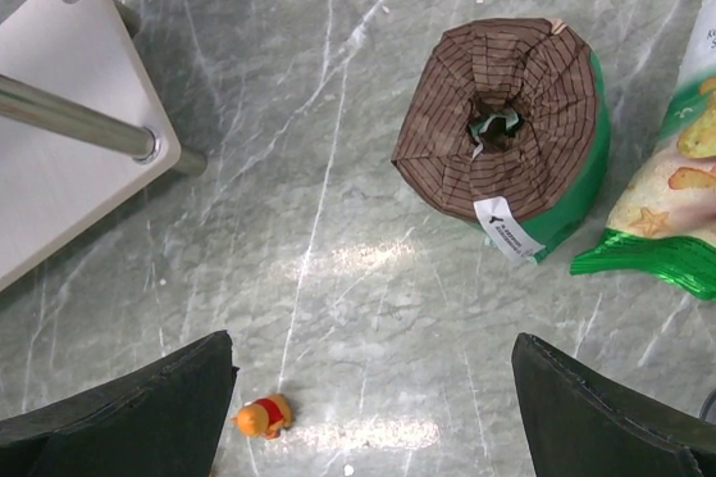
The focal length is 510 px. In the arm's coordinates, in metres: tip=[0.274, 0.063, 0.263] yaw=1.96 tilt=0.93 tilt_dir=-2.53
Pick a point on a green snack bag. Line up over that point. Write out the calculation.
Green snack bag: at (701, 221)
Spot straight below the gripper: (483, 313)
Error right in the picture ≈ 0.132 m
Error up in the picture ≈ 0.055 m
Picture right, in the arm's axes = (cos(yaw), sin(yaw)) = (cos(1.96), sin(1.96)) = (-0.379, 0.925)
Picture up, in the arm's axes = (-sin(yaw), cos(yaw)) = (-0.925, -0.379)
Move = error right × picture right + error up × picture up = 0.132 × (-0.379, 0.925) + 0.055 × (-0.925, -0.379) = (-0.101, 0.101) m
Target = tip + move = (0.274, 0.063) + (-0.101, 0.101) = (0.173, 0.164) m
Length of the move = √((-0.101)² + 0.101²) = 0.143 m
Lined up before moving (within 0.02 m)? 0.143 ≥ 0.02, so no
